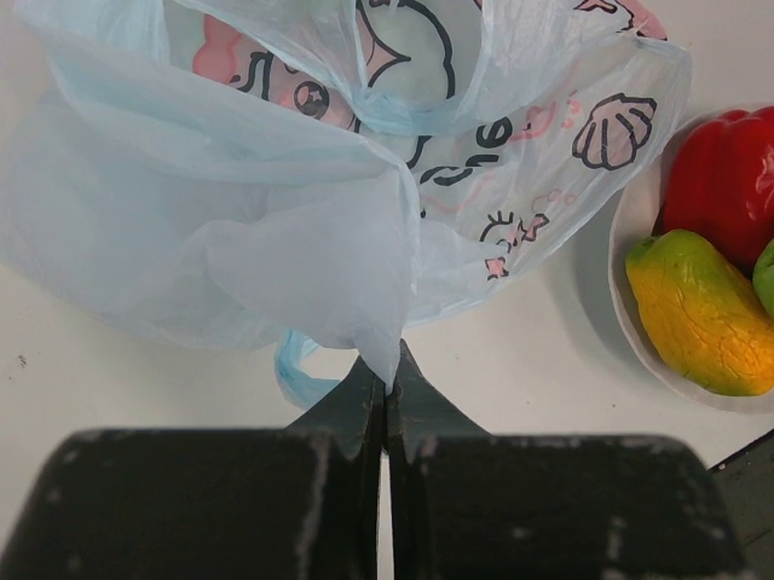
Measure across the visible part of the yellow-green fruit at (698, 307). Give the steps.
Real size ≈ 10.2 cm
Opposite edges: (656, 238), (751, 394)
Apparent size = √((751 - 656)² + (394 - 238)²) = 183 px
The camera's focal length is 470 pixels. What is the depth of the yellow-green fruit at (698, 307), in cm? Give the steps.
Distance from the camera = focal length · real size / apparent size = 470 · 10.2 / 183 = 26.2 cm
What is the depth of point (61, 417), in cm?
31.5
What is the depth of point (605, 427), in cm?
34.4
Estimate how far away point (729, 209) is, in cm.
26.8
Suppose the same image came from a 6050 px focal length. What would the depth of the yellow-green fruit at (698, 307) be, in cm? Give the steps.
Distance from the camera = focal length · real size / apparent size = 6050 · 10.2 / 183 = 337.2 cm
